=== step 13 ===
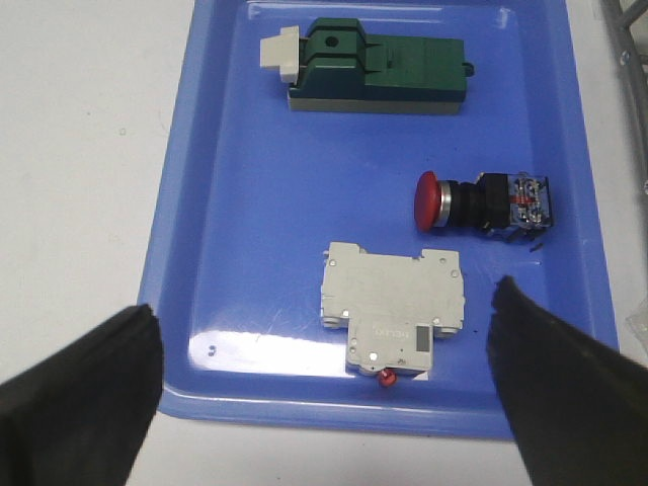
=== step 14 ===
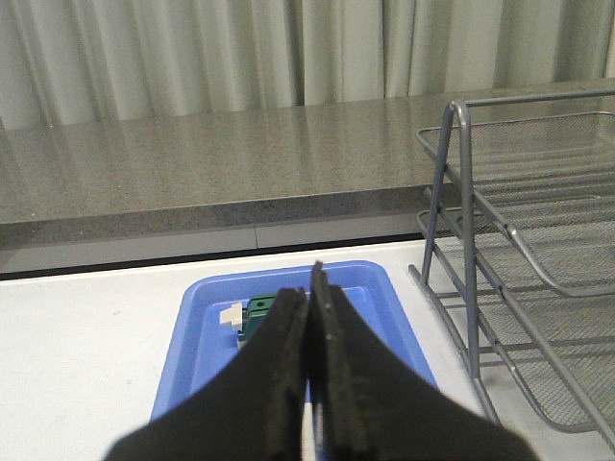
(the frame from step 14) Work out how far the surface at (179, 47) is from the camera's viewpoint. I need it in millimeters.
Looking through the camera, the surface at (179, 47) is about 1105 millimeters away.

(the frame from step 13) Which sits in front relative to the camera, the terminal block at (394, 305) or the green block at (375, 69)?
For the terminal block at (394, 305) versus the green block at (375, 69), closer to the camera is the terminal block.

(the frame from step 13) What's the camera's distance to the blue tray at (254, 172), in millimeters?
Along the camera's viewing axis, the blue tray at (254, 172) is 338 millimeters out.

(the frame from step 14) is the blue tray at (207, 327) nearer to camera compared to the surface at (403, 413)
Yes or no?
No.

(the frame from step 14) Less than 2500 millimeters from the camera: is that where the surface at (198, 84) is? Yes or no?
Yes.

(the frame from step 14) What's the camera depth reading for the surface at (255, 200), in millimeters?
The scene depth at the surface at (255, 200) is 700 millimeters.

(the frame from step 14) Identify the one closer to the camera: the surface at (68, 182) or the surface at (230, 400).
Out of the surface at (68, 182) and the surface at (230, 400), closest to the camera is the surface at (230, 400).

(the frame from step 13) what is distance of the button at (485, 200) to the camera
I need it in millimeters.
Seen from the camera, the button at (485, 200) lies at a depth of 297 millimeters.

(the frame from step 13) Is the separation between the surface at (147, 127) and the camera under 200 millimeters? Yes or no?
No.

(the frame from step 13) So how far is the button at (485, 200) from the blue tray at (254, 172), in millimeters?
The 3D distance between the button at (485, 200) and the blue tray at (254, 172) comes to 151 millimeters.

